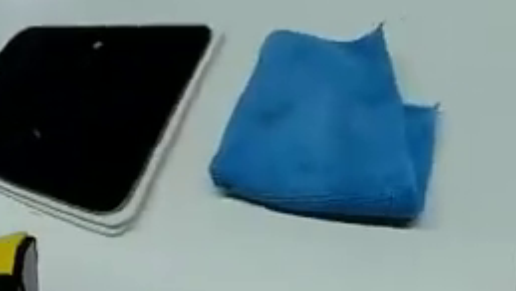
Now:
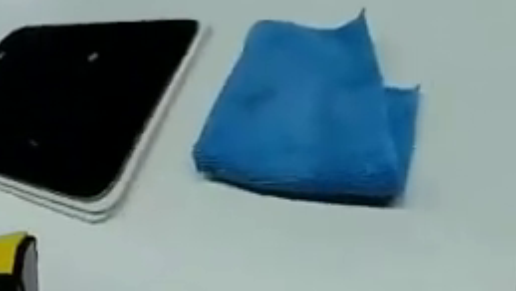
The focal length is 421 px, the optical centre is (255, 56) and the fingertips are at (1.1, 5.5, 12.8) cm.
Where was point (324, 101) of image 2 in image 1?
[341, 115]
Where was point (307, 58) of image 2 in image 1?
[324, 71]
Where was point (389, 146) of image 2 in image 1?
[408, 168]
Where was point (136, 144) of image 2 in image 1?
[150, 157]
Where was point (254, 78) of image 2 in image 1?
[270, 92]
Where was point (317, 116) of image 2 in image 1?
[335, 130]
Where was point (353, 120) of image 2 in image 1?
[371, 138]
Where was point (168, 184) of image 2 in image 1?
[184, 199]
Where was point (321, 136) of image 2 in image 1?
[339, 153]
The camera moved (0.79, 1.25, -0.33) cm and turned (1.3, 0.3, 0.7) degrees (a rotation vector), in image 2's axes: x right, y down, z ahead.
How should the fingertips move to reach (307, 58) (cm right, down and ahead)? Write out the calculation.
Same point in image 1: (324, 71)
Lens distortion: small
Without the rotation = (324, 71) rotated by (-1.3, -0.3, -0.7) degrees = (322, 80)
Disparity in y = 80 - 58 = 22 px
Pixels from centre = 80 - 56 = 24 px
Depth = (focal length · move down - pixels from centre · move ahead) / disparity = (421 · 1.25 - 24 · (-0.33)) / 22 = (526.25 - (-7.92)) / 22 = 534.17 / 22 = 24.3 cm
Right of the camera = (x - centre x) · depth / focal length = (307 - 255) · 24.3 / 421 = 3.0 cm
Down from the camera = (y - centre y) · depth / focal length = (58 - 56) · 24.3 / 421 = 0.1 cm
Offset = (right, down, depth) - fingertips = (3.0, 0.1, 24.3) - (1.1, 5.5, 12.8) = (1.9, -5.4, 11.5) cm
If I closed now, would that point be between the fingertips? no
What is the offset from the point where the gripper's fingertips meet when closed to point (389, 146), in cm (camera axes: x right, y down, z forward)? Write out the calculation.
Same point in image 1: (408, 168)
Lens distortion: too large to triangulate
Depth by eye ≈ 18.2 cm
Right of the camera ≈ 6.1 cm
Down from the camera ≈ 4.1 cm
Offset = (right, down, depth) - fingertips = (6.1, 4.1, 18.2) - (1.1, 5.5, 12.8) = (5.0, -1.4, 5.4) cm
If I closed now, would that point be between the fingertips? no
